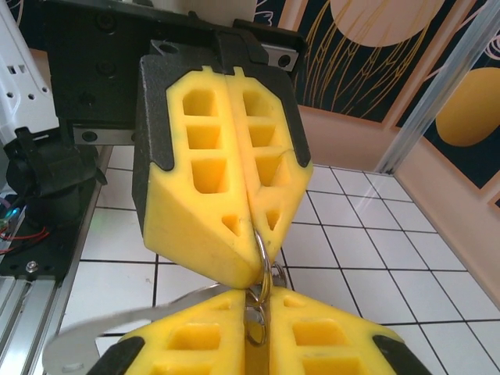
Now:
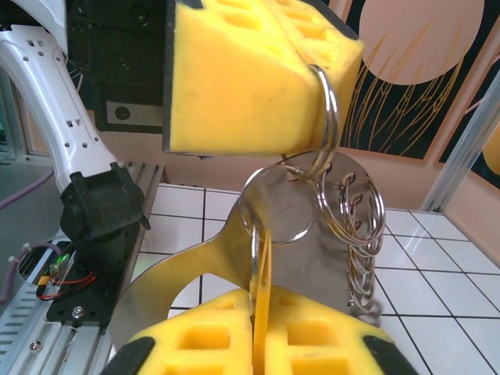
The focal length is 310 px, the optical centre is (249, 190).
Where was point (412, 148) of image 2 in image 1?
[373, 111]
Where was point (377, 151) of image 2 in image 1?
[339, 113]
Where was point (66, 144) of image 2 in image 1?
[9, 94]
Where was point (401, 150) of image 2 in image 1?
[362, 112]
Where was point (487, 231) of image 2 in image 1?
[429, 194]
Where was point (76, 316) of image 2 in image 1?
[30, 270]
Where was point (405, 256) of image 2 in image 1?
[354, 215]
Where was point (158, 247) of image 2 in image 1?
[116, 202]
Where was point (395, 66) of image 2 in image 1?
[364, 26]
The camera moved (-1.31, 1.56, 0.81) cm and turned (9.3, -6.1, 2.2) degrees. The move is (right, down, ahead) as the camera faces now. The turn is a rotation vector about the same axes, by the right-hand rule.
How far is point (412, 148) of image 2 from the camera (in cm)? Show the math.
In image 1: (373, 111)
Lens distortion: small
Corrected for the turn = (373, 111) rotated by (-9.3, 6.1, -2.2) degrees = (406, 155)
Disparity in y = 155 - 148 = 7 px, too small to triangulate
Depth ~ 75.9 cm
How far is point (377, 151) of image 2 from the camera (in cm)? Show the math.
In image 1: (339, 113)
Lens distortion: small
Corrected for the turn = (339, 113) rotated by (-9.3, 6.1, -2.2) degrees = (371, 159)
Disparity in y = 159 - 151 = 8 px, too small to triangulate
Depth ~ 75.2 cm
